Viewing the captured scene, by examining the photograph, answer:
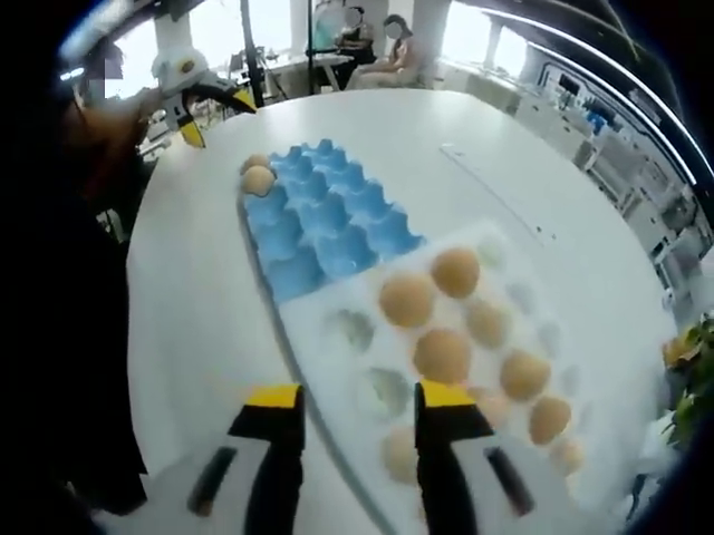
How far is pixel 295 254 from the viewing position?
0.201 m

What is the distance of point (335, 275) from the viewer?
0.183 meters

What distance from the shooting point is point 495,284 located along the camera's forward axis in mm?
185

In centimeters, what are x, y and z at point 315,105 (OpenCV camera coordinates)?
(-11.8, -45.0, 49.4)

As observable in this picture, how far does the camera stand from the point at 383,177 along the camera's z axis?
30.5 centimetres

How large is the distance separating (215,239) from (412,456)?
0.291 meters

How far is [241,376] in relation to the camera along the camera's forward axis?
166 mm

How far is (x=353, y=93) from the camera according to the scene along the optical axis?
570 mm

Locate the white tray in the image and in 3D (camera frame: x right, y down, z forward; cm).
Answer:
(335, 295), at (-1.8, 1.6, 17.4)

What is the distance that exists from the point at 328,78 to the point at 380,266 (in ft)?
8.234

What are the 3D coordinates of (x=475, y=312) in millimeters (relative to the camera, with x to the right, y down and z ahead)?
(89, 29, 163)

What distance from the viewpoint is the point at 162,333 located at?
176mm

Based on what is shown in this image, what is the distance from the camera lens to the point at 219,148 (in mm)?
373

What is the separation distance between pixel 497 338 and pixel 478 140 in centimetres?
46.9

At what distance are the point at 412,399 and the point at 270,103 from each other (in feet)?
11.042

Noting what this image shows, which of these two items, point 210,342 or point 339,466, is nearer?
point 339,466

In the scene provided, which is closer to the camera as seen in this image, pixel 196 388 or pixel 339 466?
pixel 339 466

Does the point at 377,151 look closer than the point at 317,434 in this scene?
No
